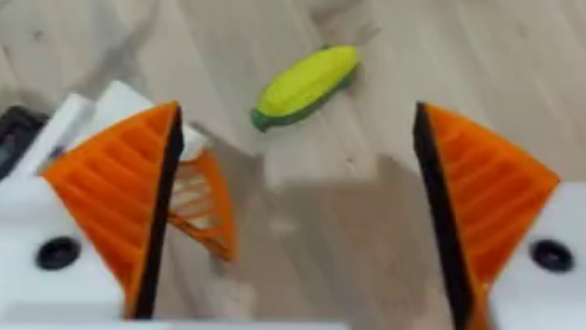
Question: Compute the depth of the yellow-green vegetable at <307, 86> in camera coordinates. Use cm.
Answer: 42.1 centimeters

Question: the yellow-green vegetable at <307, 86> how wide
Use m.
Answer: 0.036 meters

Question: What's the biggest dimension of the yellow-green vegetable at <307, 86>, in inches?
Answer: 3.8 inches

